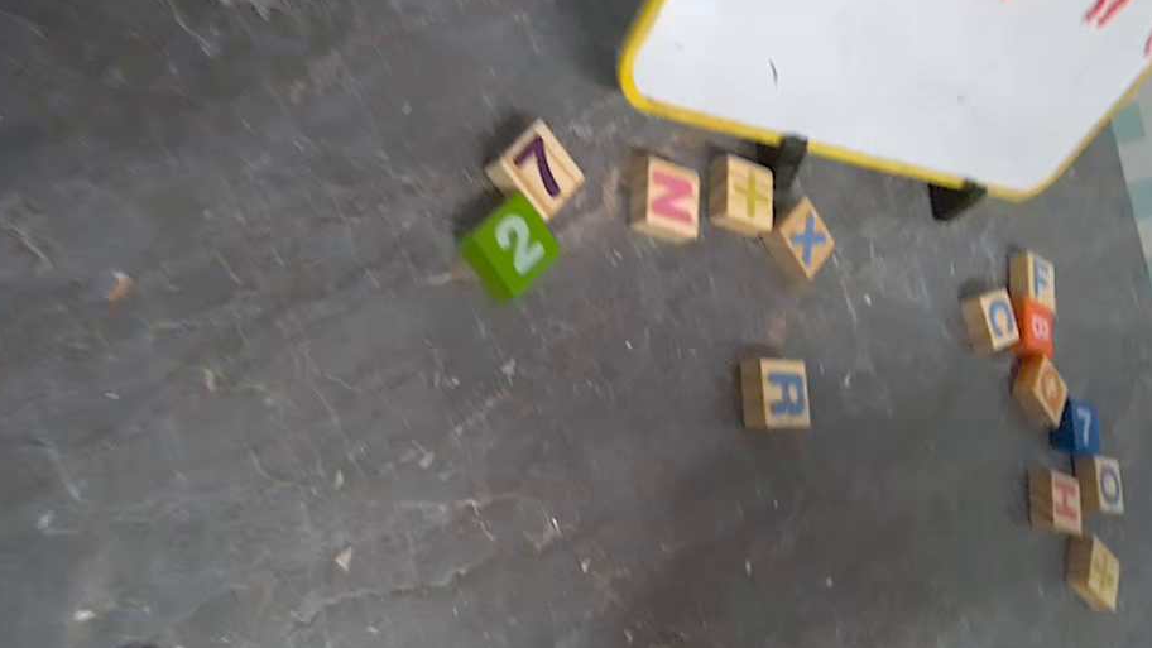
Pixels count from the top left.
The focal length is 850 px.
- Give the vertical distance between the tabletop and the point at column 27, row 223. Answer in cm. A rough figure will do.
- ~0 centimeters.
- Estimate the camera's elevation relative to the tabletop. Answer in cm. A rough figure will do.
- ~30 centimeters.
